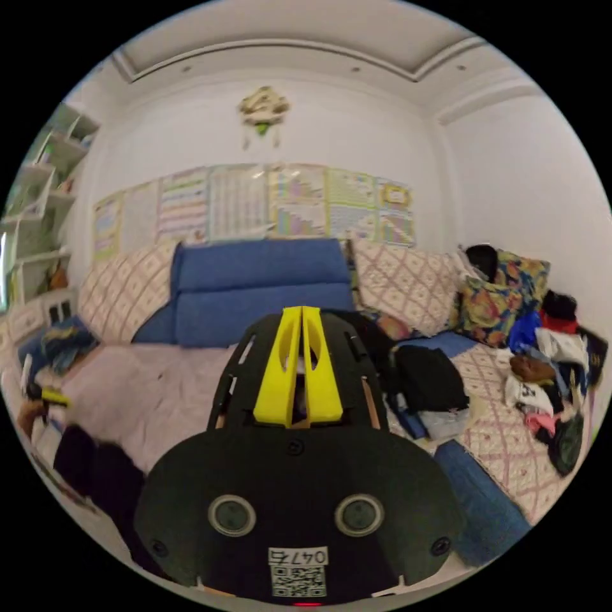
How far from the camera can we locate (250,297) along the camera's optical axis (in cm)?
86.8

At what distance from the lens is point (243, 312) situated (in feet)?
2.79

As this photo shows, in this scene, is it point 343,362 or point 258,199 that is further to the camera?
point 258,199

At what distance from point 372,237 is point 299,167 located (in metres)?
0.73

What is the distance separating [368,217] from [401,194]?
1.438 ft

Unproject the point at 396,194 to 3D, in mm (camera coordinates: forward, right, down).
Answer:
(1193, 723, -967)

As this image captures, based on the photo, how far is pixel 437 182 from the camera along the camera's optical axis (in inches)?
47.67

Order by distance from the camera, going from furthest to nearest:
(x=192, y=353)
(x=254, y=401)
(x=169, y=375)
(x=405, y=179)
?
(x=405, y=179) > (x=192, y=353) > (x=169, y=375) > (x=254, y=401)

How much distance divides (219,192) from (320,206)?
2.328 ft

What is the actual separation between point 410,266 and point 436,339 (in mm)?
480

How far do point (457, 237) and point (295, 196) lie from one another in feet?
4.73

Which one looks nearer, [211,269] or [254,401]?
[254,401]

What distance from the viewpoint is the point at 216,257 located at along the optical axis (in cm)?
86.6

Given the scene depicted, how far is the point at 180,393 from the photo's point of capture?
1.828 ft

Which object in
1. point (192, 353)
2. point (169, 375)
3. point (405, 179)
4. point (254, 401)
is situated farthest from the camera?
point (405, 179)

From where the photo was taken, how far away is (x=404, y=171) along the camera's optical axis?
116.0cm

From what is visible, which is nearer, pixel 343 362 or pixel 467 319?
pixel 343 362

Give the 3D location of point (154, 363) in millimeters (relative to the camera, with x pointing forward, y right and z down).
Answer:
(706, -799, 266)

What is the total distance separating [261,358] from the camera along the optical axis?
8.1 cm

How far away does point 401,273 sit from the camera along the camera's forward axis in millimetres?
967

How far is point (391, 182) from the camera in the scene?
3.823 ft

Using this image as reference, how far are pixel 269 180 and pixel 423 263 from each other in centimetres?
116.2

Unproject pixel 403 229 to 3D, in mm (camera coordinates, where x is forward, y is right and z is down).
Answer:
(1262, 773, -667)
